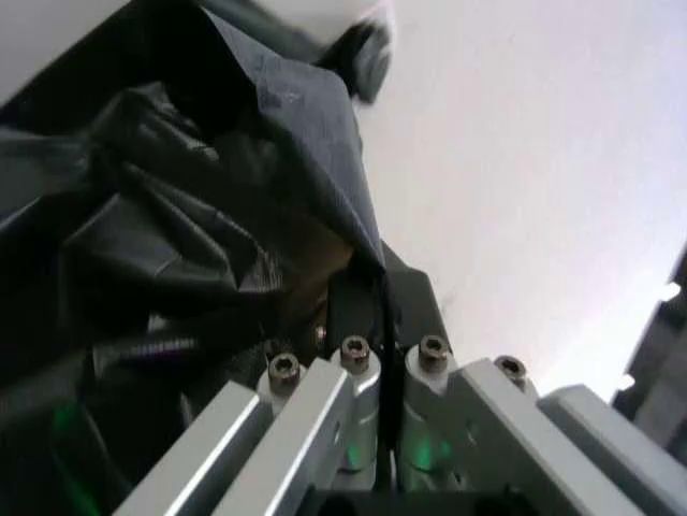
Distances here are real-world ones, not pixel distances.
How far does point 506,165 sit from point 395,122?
31.3 cm

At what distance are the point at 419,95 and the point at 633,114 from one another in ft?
2.383

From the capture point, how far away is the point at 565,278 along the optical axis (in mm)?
1082

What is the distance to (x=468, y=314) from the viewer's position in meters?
0.862

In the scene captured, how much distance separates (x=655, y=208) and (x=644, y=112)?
18.95 inches

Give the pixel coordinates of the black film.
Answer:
[161, 247]

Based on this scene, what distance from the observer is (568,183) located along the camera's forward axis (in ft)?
2.796

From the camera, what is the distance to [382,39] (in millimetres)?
431

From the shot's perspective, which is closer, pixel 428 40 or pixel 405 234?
pixel 428 40

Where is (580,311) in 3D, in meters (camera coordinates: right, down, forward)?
(0.870, 0.134, 1.263)

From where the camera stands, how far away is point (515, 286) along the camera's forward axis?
3.070 feet

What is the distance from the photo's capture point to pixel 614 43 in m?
0.693

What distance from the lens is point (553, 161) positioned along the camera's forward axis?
0.776 meters

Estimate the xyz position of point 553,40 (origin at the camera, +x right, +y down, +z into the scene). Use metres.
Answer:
(0.368, -0.290, 0.601)

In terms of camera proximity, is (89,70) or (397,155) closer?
(89,70)

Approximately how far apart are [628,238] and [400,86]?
116.9cm

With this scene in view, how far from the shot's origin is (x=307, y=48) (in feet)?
1.223

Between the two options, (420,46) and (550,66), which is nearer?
(420,46)
